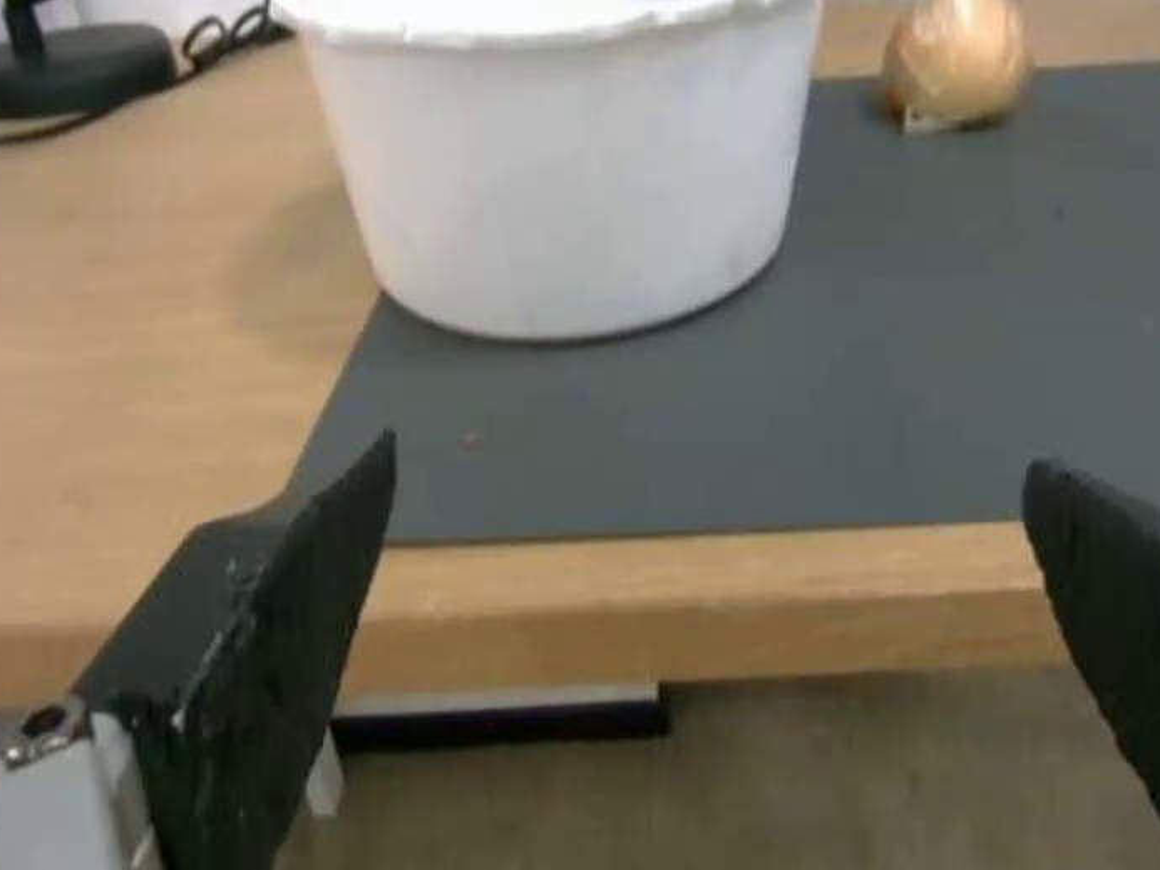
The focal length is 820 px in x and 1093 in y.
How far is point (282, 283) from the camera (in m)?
0.38
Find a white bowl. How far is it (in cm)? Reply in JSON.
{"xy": [563, 99], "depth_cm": 26.3}
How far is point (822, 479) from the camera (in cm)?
26.6
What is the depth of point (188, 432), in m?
0.30
